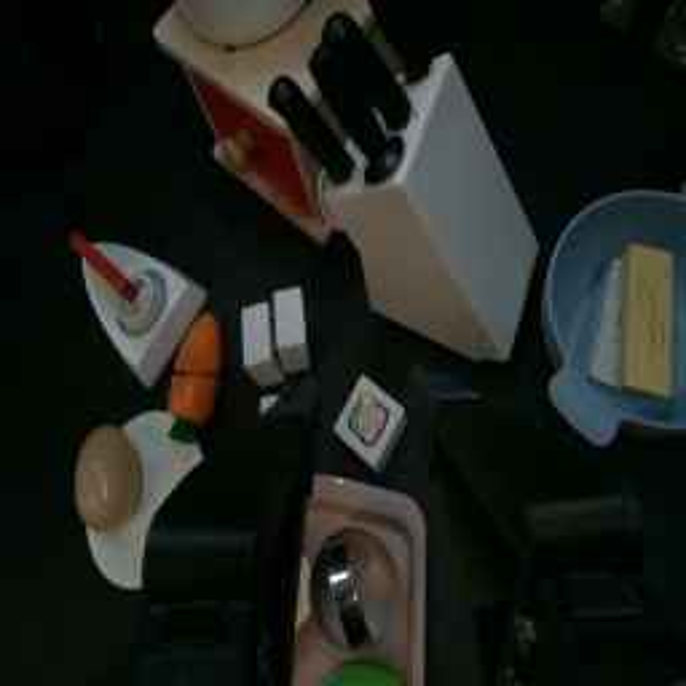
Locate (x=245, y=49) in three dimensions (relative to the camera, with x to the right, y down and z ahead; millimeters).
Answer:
(-72, -166, 306)

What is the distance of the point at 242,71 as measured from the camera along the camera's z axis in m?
0.30

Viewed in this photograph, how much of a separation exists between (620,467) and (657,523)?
0.03 meters

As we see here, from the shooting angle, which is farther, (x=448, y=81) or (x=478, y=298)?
(x=478, y=298)

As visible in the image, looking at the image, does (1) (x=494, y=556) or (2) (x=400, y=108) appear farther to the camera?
(2) (x=400, y=108)

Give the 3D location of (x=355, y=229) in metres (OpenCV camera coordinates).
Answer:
(0.008, -0.060, 0.274)

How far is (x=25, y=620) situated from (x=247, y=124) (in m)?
0.35

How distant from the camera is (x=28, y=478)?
37.5 centimetres

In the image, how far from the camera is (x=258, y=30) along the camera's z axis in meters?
0.29

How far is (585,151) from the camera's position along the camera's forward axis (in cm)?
35.3

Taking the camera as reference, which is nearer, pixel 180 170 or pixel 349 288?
pixel 349 288

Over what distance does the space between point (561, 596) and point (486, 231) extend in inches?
8.95

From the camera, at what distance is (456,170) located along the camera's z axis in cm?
24.8

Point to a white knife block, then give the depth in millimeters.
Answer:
(443, 204), 242 millimeters

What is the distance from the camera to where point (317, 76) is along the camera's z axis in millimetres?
199

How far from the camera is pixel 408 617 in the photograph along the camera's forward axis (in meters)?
0.28

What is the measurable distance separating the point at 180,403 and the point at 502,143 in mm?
321

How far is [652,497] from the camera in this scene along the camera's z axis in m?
0.27
